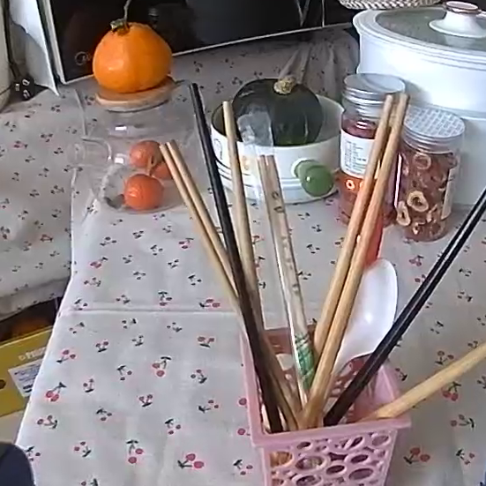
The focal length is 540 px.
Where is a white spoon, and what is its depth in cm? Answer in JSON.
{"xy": [376, 307], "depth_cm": 27.3}
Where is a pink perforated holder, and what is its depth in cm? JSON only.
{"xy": [322, 474], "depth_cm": 27.2}
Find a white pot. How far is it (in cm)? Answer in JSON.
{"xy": [464, 60], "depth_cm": 42.8}
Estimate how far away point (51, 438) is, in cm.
35.9
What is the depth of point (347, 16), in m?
0.702
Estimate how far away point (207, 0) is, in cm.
60.7
